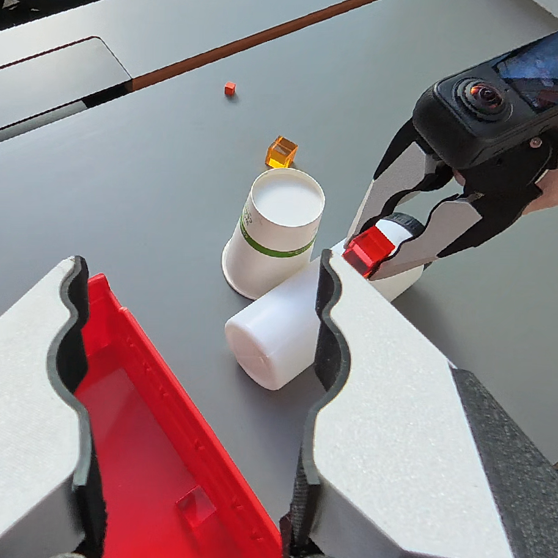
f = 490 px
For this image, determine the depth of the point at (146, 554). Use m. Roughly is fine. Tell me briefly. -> Measured from the camera, the point at (146, 554) is 0.36 m away.
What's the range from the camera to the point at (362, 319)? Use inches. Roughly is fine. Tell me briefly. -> The camera sees the point at (362, 319) at a depth of 4 in.
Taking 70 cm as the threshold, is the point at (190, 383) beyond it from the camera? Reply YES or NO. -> NO.
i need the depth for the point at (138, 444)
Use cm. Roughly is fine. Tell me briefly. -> The point at (138, 444) has a depth from the camera of 39 cm.
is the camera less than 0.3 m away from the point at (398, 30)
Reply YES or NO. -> NO.
